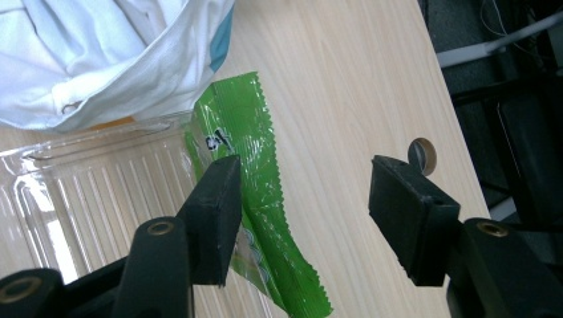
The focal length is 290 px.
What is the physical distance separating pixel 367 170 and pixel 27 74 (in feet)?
1.008

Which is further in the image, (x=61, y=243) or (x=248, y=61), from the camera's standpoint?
(x=248, y=61)

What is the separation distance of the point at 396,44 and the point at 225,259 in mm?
370

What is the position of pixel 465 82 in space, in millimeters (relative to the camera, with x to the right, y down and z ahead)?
(849, -354, 1310)

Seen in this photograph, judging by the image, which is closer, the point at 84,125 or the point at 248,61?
the point at 84,125

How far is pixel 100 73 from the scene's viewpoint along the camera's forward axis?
0.175 metres

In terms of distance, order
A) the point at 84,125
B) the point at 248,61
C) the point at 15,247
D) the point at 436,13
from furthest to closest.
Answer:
the point at 436,13
the point at 248,61
the point at 15,247
the point at 84,125

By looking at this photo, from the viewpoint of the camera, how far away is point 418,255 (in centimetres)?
7.4

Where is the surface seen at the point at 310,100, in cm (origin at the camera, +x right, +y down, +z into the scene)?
(3.2, -6.4, 31.0)

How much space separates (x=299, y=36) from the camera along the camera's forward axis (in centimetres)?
31.1

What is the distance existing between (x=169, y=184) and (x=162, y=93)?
99mm

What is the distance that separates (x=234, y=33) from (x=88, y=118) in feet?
0.570

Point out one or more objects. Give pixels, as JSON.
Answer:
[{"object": "green packet", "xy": [246, 159]}]

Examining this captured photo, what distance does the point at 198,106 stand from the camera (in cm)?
13.3

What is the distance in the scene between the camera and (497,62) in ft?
4.605

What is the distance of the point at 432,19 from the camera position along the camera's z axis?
1.275 meters

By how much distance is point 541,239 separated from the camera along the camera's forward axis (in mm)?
1109

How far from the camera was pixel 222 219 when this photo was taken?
7.4 cm
